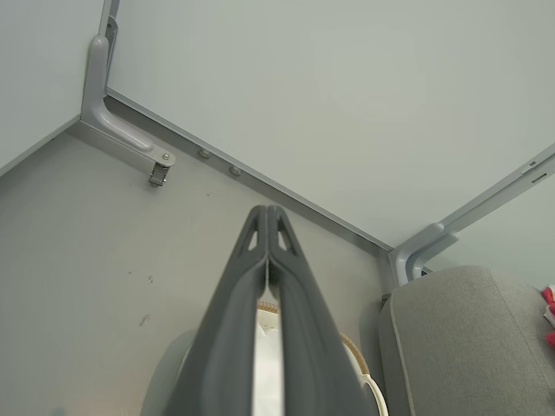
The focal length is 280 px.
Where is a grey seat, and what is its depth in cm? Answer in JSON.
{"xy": [473, 363], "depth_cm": 46.1}
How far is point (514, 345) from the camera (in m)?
0.440
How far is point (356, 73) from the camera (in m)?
0.586
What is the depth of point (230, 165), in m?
0.863
